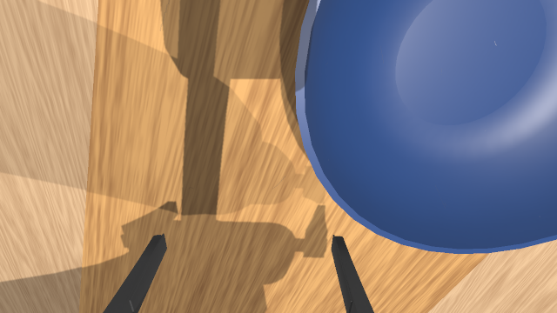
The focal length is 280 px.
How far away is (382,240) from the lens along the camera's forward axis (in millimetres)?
180

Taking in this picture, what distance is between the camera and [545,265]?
190 millimetres

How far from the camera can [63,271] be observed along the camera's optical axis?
0.662ft

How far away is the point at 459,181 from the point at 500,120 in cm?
3.5

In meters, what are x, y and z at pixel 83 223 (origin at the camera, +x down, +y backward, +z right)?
(0.042, -0.179, -0.123)

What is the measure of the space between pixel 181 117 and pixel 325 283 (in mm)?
149

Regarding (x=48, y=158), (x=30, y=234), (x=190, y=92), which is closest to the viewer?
(x=190, y=92)

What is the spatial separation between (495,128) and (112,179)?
0.204 metres

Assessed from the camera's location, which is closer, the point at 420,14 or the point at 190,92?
the point at 420,14

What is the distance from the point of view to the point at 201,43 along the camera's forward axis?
0.414ft

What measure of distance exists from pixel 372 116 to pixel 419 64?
29 mm

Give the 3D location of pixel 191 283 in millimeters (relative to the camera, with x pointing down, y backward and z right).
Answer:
(92, -204, -63)

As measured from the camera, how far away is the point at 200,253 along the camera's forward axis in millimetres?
189

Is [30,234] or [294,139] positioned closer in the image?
[294,139]

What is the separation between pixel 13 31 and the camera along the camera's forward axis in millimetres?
126

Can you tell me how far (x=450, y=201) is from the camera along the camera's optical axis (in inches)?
5.41

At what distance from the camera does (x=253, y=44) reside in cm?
12.6
